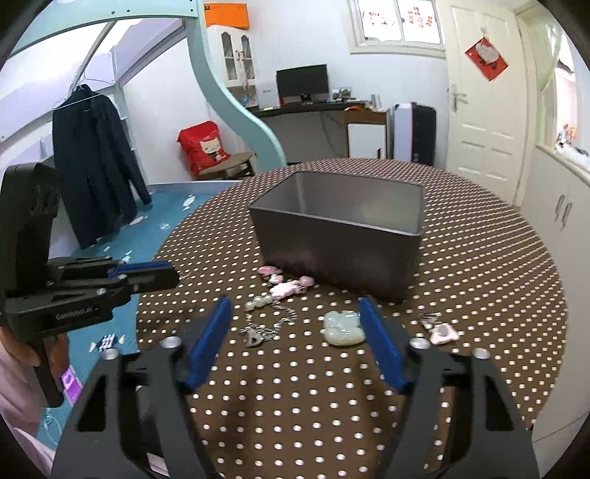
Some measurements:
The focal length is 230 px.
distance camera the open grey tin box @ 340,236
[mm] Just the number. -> 161
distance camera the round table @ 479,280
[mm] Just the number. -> 164
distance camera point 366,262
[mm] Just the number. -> 162
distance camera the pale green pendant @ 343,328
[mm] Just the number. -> 152
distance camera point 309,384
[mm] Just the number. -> 127
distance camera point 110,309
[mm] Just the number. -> 102
